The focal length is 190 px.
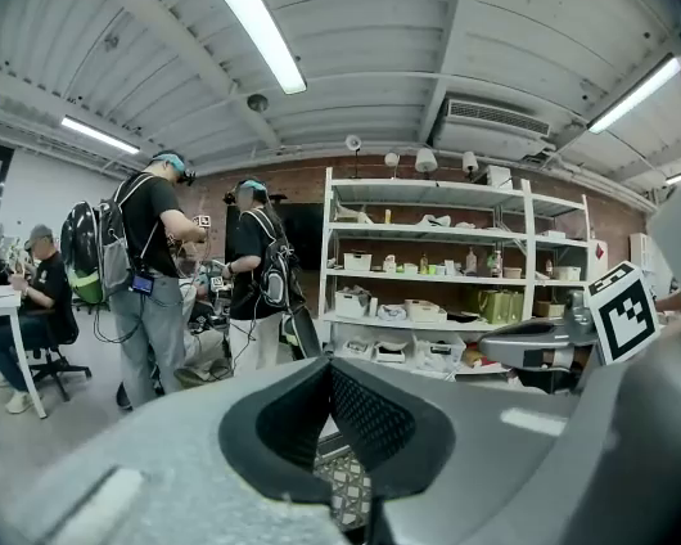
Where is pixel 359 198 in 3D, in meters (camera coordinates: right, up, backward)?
(0.218, 0.838, -2.118)

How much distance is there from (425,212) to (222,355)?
262.5 cm

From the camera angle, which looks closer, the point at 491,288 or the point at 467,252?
the point at 491,288

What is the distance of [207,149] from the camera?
2.44m

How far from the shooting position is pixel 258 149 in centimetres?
241.9

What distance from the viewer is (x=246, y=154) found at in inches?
97.49

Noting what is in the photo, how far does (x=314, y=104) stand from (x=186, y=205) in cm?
269.2

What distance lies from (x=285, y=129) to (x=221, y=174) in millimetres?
1324

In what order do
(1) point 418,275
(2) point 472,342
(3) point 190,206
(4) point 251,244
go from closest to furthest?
1. (4) point 251,244
2. (1) point 418,275
3. (2) point 472,342
4. (3) point 190,206

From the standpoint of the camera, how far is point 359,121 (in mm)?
2025

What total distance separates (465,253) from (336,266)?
5.119 feet

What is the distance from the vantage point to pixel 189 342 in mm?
1176

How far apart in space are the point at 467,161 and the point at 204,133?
10.954 ft

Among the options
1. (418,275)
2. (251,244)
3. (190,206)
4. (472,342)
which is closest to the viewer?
(251,244)

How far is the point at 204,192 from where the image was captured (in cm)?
265.3

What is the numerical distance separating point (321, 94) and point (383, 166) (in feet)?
3.64

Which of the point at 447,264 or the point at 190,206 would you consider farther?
the point at 190,206

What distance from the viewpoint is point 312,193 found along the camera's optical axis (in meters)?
2.35

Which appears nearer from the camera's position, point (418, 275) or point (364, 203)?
point (418, 275)

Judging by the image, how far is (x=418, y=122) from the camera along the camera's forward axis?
1932 mm

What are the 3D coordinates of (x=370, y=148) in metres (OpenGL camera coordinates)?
(0.387, 1.510, -2.118)

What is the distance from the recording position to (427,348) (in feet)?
4.86

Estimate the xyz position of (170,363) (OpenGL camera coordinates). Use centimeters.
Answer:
(-88.3, -49.1, -75.9)
